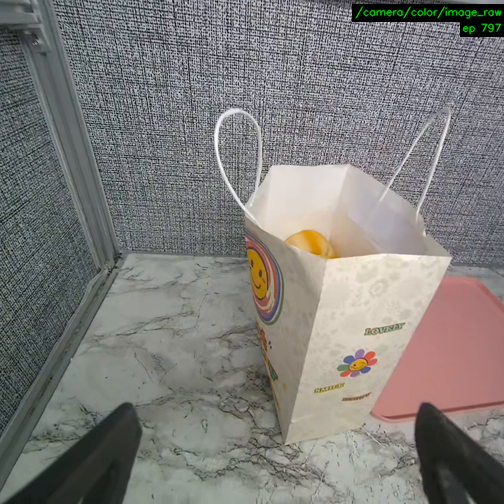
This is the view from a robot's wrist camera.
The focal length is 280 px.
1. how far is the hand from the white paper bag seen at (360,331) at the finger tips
Approximately 18.4 cm.
